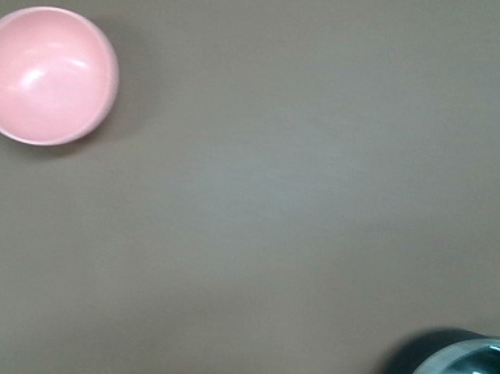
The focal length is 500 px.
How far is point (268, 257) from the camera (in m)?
0.52
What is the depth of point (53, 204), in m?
0.53
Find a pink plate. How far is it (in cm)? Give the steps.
Position in the image: (43, 69)
Edges: (44, 7), (44, 144)
Size in pixels = 144 - 7 = 137 px
Actual size ≈ 13.1 cm
Distance = focal length * actual size / size in pixels = 500 * 13.1 / 137 = 47.8 cm
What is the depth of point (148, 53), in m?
0.53
